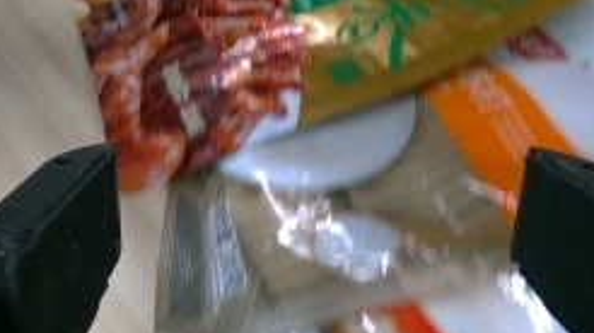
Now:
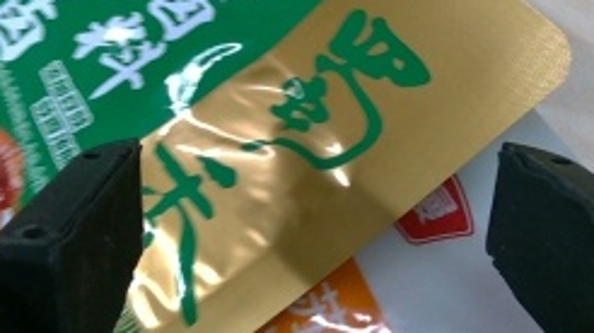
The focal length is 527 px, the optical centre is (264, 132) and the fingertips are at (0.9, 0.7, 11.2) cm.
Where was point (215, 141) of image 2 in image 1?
out of view
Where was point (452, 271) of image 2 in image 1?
[556, 75]
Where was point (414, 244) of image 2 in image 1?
[525, 59]
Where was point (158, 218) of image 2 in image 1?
[381, 23]
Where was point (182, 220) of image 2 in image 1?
[395, 26]
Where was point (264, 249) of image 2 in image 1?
[444, 41]
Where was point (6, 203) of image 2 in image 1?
[274, 10]
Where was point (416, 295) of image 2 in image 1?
[535, 80]
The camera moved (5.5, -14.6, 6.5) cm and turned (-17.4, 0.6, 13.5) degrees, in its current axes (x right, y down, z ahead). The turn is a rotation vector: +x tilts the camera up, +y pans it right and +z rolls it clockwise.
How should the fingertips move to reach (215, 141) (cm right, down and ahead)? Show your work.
Match in image 1: out of view, so can't triangulate
Depth by eye: about 13.9 cm
Right of the camera = (x - centre x) * depth / focal length = (215 - 264) * 13.9 / 527 = -1.3 cm
Down from the camera = (y - centre y) * depth / focal length = (141 - 132) * 13.9 / 527 = 0.2 cm
From the fingertips = (right, down, depth) - fingertips = (-1.3, 0.2, 13.9) - (0.9, 0.7, 11.2) = (-2.2, -0.5, 2.7) cm
Between the fingers? no
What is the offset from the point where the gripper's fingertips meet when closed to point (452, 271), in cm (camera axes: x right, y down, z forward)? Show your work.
Match in image 1: (556, 75)
Lens distortion: small
Corrected for the turn = (556, 75) rotated by (17.4, -0.6, -13.5) degrees = (536, -172)
Disparity in y = -172 - 271 = -443 px
Pixels from centre = -172 - 132 = -304 px
Depth = (focal length * move down - pixels from centre * move ahead) / disparity = (527 * (-14.6) - (-304) * 6.5) / (-443) = (-7694.2 - (-1976)) / (-443) = -5718.2 / (-443) = 12.9 cm
Right of the camera = (x - centre x) * depth / focal length = (452 - 264) * 12.9 / 527 = 4.6 cm
Down from the camera = (y - centre y) * depth / focal length = (271 - 132) * 12.9 / 527 = 3.4 cm
From the fingertips = (right, down, depth) - fingertips = (4.6, 3.4, 12.9) - (0.9, 0.7, 11.2) = (3.7, 2.7, 1.7) cm
Between the fingers? no
